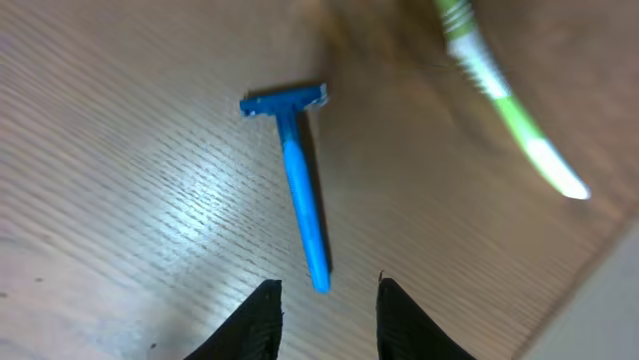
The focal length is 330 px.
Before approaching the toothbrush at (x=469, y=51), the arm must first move 7.5 cm to the right and 5.9 cm up.
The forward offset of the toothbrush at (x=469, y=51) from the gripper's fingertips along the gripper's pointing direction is 10.4 cm.
